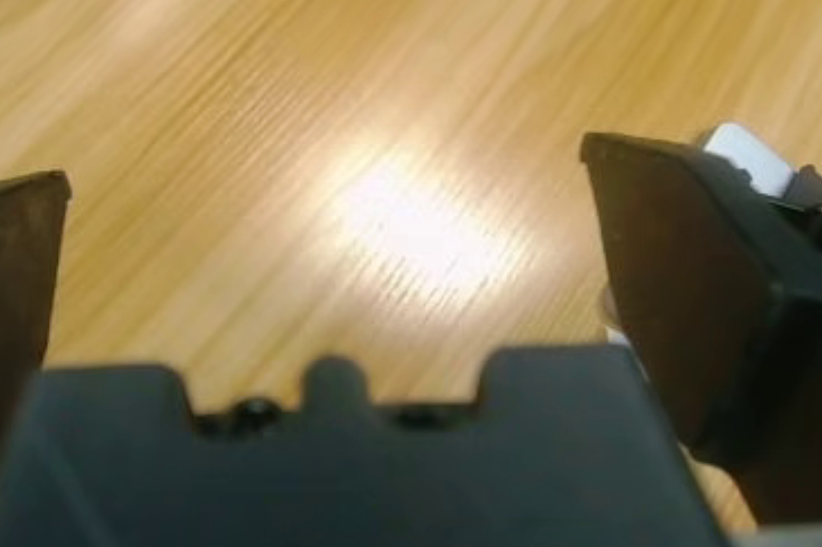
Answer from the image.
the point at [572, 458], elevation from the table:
204 millimeters
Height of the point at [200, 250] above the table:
0 millimeters
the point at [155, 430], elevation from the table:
195 millimeters
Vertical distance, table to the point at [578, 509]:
207 millimeters
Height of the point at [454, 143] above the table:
0 millimeters
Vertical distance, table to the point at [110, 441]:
195 millimeters
